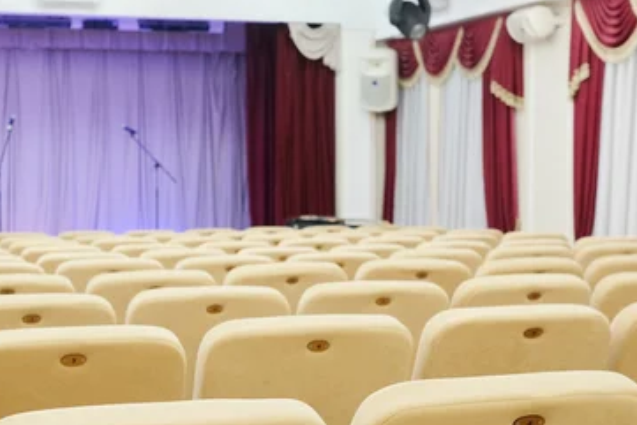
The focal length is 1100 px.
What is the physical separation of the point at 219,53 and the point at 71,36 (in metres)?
2.00

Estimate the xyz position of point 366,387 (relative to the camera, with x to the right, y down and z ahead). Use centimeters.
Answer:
(11, 41, 259)

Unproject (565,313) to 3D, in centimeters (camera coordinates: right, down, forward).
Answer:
(59, 24, 269)

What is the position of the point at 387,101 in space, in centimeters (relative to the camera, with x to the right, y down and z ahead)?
(83, -135, 1342)

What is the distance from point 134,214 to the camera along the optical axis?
47.5 feet

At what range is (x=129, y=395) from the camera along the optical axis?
2260 millimetres

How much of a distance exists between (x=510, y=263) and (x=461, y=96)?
8094 mm

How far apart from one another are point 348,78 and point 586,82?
3958mm

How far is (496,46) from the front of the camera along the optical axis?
38.1ft

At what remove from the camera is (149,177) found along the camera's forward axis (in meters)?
14.5

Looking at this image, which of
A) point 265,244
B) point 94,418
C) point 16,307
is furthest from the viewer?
point 265,244

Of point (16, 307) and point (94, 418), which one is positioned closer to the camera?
point (94, 418)

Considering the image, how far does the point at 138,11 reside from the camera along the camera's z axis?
12517 millimetres

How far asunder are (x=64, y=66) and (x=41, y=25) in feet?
2.56

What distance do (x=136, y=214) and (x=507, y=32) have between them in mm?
5632

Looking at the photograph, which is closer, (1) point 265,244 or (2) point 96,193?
(1) point 265,244

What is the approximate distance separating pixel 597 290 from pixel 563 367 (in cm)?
115

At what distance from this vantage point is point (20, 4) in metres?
12.1

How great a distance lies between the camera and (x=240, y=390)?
2.43 metres

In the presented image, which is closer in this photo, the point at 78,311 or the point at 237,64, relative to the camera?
the point at 78,311

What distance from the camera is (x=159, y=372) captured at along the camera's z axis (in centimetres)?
226

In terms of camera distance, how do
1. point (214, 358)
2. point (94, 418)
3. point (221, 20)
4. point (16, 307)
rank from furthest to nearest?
point (221, 20) > point (16, 307) > point (214, 358) > point (94, 418)

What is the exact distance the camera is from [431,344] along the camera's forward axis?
8.46 feet
